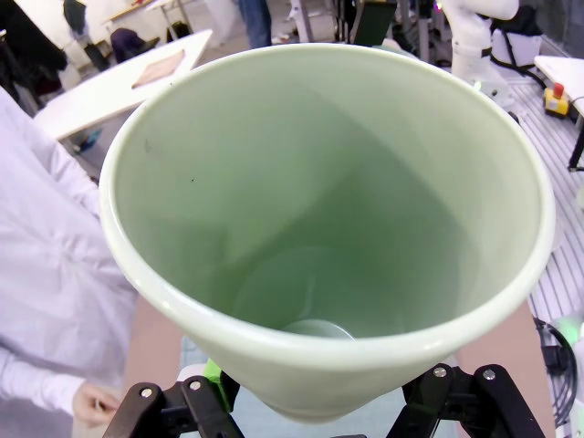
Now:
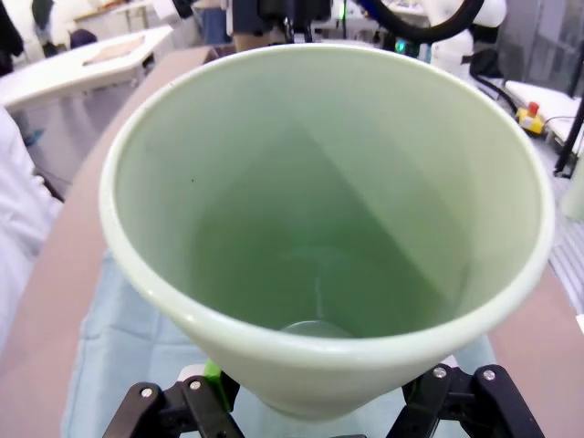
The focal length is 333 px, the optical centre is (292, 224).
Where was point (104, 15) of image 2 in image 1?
[140, 11]
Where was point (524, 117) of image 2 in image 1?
[549, 98]
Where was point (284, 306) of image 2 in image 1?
hidden
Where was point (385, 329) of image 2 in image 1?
hidden
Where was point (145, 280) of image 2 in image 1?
on the gripper
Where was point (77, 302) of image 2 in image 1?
[173, 325]
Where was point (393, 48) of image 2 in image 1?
[430, 14]
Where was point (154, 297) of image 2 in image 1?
on the gripper
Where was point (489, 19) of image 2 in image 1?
[502, 14]
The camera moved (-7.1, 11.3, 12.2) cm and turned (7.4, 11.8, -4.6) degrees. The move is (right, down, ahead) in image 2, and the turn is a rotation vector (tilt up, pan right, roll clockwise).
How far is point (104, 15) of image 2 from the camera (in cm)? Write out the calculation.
Same point in image 1: (140, 11)
Lens distortion: too large to triangulate
Depth by eye ≈ 295.3 cm
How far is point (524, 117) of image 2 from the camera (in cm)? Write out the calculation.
Same point in image 1: (549, 98)
Lens distortion: too large to triangulate
Depth by eye ≈ 79.0 cm
